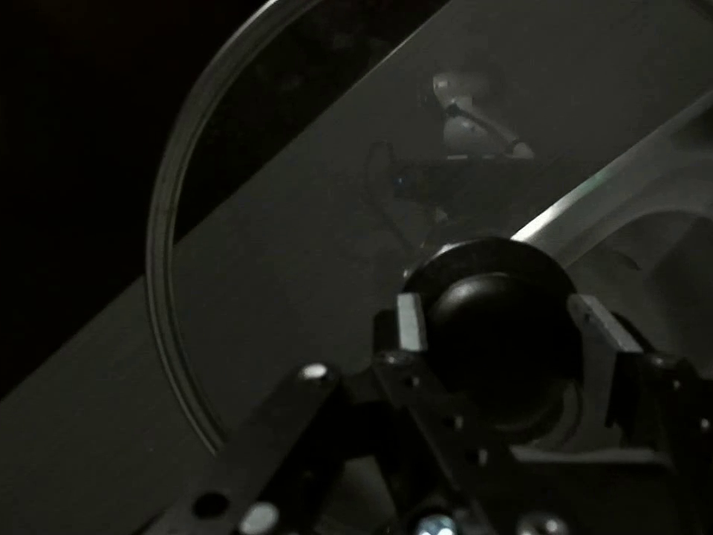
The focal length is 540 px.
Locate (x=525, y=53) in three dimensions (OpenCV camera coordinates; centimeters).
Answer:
(8.7, -11.0, 27.5)

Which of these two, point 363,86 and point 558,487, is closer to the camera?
point 558,487

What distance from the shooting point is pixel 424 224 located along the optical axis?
0.991 feet

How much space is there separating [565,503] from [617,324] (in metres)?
0.081

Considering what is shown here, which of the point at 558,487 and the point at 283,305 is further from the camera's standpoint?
the point at 283,305

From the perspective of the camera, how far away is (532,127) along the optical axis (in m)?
0.284

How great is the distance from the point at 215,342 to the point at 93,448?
4.33 inches

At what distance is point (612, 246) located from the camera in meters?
0.295

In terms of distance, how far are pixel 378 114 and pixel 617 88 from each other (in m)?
0.126

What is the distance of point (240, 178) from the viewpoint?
0.301 m

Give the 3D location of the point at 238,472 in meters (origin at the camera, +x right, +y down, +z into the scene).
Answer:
(-0.019, 0.034, 0.091)

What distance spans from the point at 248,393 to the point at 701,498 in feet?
0.943

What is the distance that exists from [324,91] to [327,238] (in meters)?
0.078

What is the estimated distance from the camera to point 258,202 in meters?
0.303

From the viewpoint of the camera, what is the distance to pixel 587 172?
0.288m

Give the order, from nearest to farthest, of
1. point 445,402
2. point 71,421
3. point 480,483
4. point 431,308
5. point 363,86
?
point 480,483, point 445,402, point 431,308, point 363,86, point 71,421

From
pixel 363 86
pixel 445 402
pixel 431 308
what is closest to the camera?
pixel 445 402

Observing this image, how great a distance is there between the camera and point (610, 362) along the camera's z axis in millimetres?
136

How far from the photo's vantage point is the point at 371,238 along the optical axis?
0.306 meters

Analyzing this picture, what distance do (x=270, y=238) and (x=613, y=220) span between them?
19.0 cm

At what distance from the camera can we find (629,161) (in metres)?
0.283

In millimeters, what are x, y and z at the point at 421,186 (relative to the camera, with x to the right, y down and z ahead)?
(36, -44, 296)
